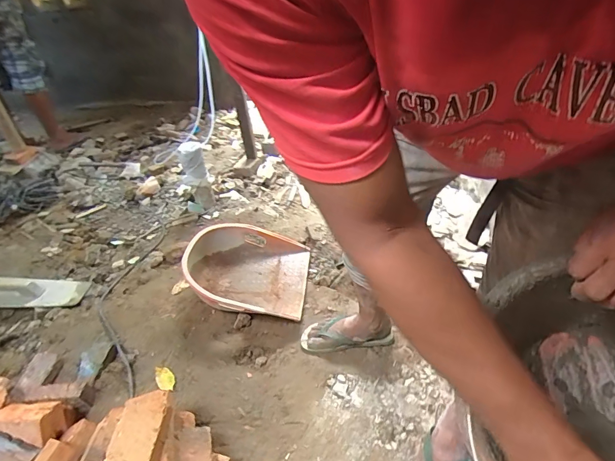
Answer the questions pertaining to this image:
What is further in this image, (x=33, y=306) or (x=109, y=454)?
(x=33, y=306)

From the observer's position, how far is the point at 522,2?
20.0 centimetres

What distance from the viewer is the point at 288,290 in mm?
1316

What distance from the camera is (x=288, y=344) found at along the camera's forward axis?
1.142 meters

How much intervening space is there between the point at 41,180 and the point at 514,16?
2456mm

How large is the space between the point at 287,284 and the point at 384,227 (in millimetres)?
1036

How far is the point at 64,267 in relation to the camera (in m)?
1.602

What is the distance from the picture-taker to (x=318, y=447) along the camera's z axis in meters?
0.886

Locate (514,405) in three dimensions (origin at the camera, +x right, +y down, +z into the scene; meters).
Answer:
(0.175, 0.148, 0.319)

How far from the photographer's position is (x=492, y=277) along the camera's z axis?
0.592 meters

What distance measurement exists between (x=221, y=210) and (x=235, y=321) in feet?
2.425

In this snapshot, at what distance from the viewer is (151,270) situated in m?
1.507

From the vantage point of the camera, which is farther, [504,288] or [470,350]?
[504,288]

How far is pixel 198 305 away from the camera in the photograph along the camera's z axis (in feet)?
4.292

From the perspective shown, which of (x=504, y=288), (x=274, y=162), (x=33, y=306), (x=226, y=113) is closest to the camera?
(x=504, y=288)

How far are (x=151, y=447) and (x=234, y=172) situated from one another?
1.556 metres

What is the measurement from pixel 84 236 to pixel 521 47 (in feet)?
6.345

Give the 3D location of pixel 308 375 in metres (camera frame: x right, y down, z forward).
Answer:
(0.002, 0.404, 1.054)

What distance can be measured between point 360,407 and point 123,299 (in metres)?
0.928

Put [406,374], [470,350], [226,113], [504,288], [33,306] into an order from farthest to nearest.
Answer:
[226,113]
[33,306]
[406,374]
[504,288]
[470,350]

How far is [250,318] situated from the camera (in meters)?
1.228

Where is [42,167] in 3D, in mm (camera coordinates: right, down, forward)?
(-1524, -365, 2162)
